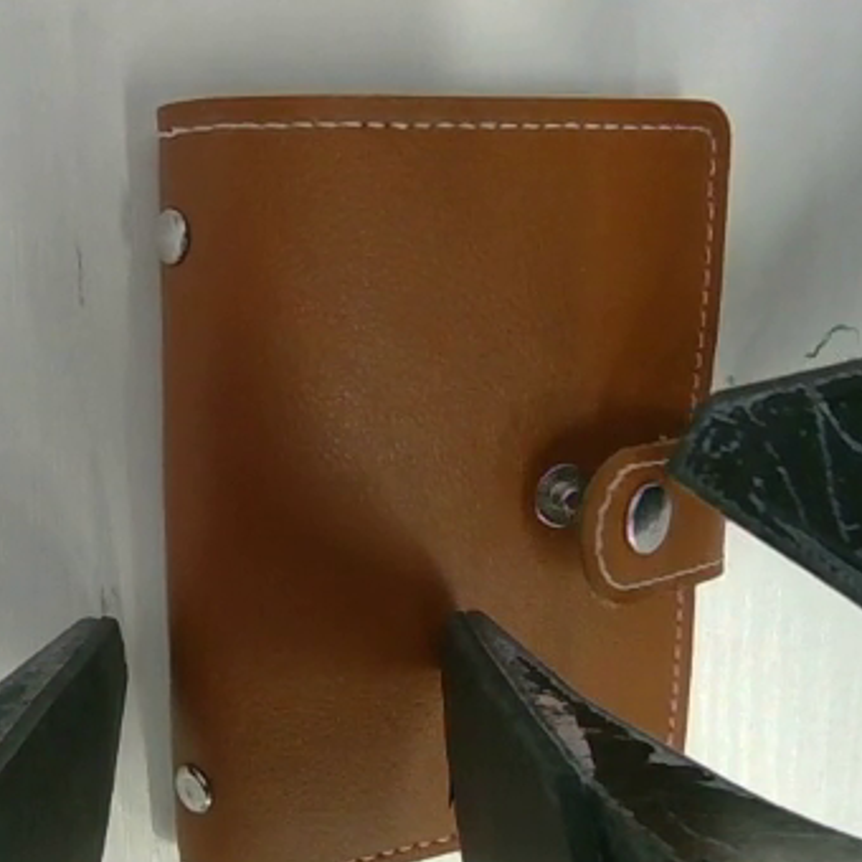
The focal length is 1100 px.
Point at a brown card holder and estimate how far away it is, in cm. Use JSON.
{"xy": [442, 280], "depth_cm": 13.9}
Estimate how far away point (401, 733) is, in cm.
15.5
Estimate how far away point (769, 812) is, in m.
0.08
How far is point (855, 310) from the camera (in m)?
0.18
